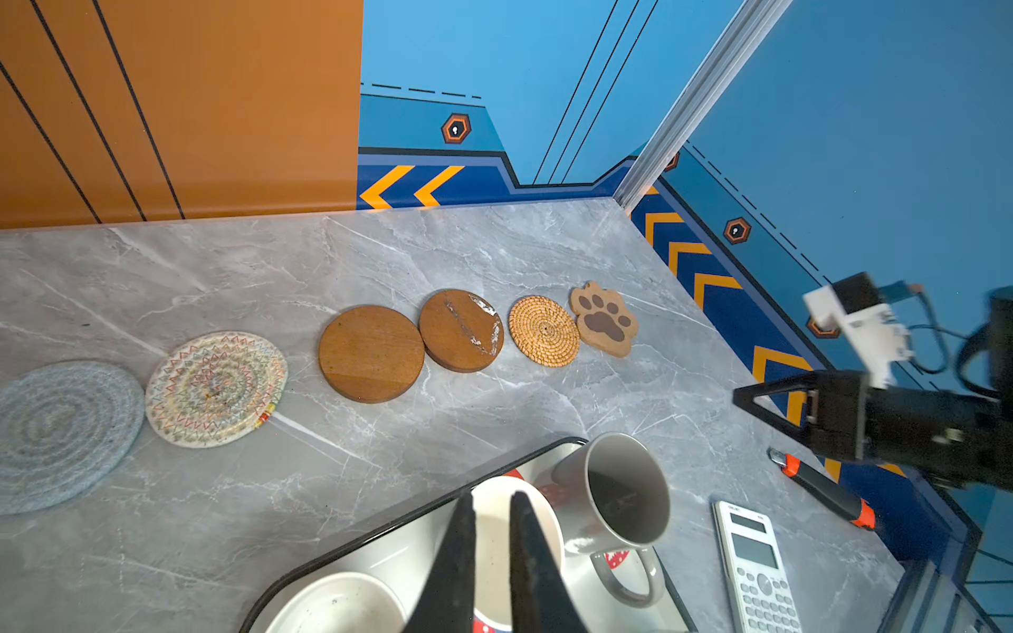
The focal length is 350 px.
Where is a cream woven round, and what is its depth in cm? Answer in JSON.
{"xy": [543, 328], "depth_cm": 49.7}
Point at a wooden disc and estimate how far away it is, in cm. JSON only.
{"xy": [371, 341], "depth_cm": 39.1}
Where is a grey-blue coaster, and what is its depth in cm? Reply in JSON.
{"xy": [89, 414], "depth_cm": 28.4}
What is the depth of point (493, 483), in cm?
25.9
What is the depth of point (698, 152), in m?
0.69
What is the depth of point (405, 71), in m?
0.42
